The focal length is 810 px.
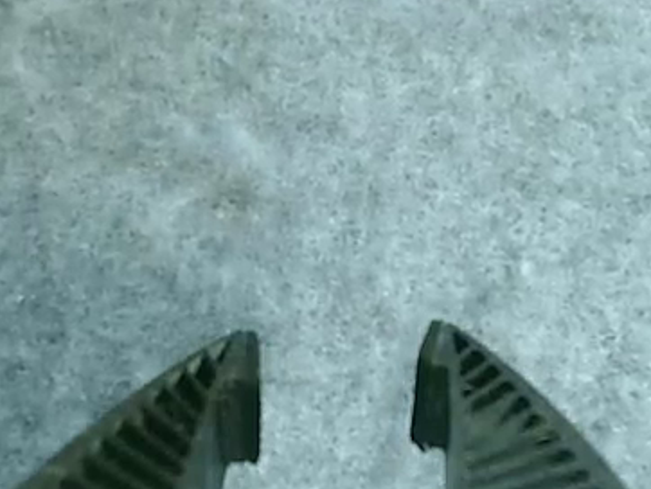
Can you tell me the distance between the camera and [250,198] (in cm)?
17.0

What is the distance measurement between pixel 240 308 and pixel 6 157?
2.20 inches

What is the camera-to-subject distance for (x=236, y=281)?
0.540 ft

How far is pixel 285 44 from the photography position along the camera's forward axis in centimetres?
18.1

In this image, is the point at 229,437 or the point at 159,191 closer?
the point at 229,437

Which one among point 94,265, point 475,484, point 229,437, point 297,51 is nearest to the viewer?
point 475,484

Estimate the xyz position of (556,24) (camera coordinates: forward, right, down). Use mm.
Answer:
(197, 57, -54)

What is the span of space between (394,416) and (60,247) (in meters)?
0.07

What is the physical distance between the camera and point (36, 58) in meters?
0.17

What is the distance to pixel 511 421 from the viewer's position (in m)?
0.10

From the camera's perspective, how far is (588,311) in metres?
0.18

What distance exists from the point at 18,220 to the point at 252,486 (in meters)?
0.07

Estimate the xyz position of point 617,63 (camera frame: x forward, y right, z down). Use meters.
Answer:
(0.198, 0.072, -0.044)

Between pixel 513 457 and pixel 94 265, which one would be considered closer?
pixel 513 457

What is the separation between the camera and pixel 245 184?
0.17 m

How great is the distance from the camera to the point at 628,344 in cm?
17.9

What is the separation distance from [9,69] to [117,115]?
24mm

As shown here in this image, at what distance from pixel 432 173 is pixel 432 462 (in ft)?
0.20

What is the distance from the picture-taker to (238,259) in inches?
6.53

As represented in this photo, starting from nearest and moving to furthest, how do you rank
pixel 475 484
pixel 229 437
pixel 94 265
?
pixel 475 484
pixel 229 437
pixel 94 265

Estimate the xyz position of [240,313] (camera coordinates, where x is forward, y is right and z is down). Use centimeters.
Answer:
(16.3, -1.7, 1.4)

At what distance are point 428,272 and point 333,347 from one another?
0.088ft
